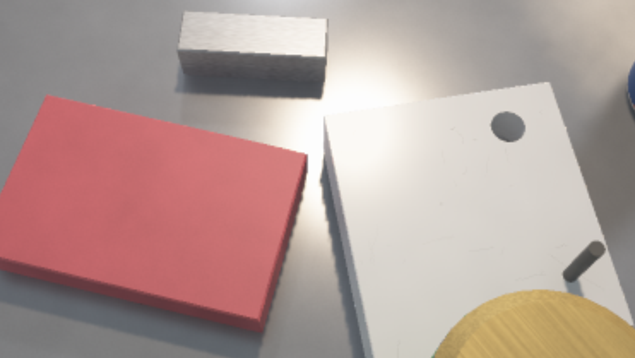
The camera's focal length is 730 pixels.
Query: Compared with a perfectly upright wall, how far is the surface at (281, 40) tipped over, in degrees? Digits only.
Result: 90
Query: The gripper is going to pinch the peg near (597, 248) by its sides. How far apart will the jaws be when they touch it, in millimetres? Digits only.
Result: 6
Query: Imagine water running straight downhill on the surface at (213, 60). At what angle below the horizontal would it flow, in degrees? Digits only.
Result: 89
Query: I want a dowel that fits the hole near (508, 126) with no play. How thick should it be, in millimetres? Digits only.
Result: 14
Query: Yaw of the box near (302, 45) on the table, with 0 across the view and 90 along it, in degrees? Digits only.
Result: 3
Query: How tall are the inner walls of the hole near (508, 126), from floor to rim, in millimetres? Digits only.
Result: 19
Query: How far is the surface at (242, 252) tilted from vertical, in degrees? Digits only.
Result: 90
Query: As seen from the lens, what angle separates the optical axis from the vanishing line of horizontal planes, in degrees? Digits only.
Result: 64
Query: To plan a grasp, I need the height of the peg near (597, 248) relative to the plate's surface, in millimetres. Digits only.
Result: 28
